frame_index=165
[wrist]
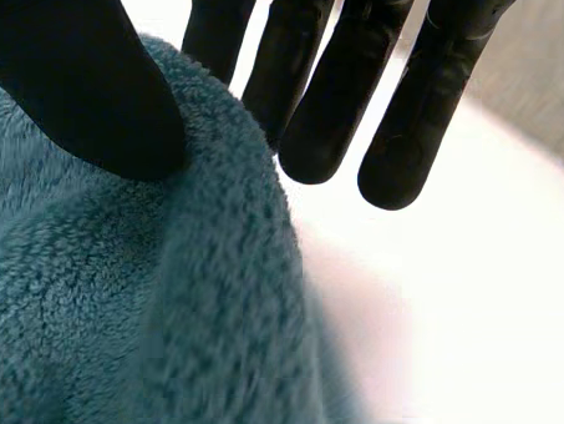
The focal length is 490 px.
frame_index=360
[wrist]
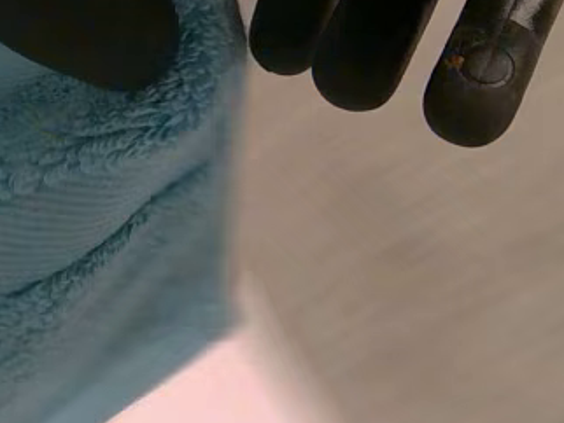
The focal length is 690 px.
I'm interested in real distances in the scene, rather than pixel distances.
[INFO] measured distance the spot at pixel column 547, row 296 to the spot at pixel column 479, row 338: 6.7 centimetres
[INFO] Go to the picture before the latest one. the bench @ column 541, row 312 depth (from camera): 30.5 centimetres
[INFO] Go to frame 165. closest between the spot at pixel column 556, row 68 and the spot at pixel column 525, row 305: The spot at pixel column 525, row 305
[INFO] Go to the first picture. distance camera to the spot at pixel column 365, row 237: 29.5 centimetres
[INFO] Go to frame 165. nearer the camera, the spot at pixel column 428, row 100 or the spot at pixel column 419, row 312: The spot at pixel column 428, row 100
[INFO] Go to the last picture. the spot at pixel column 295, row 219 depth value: 63.7 centimetres
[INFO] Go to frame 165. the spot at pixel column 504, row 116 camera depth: 57.8 centimetres
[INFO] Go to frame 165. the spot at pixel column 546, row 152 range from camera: 53.8 centimetres
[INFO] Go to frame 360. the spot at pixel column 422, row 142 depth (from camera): 58.4 centimetres
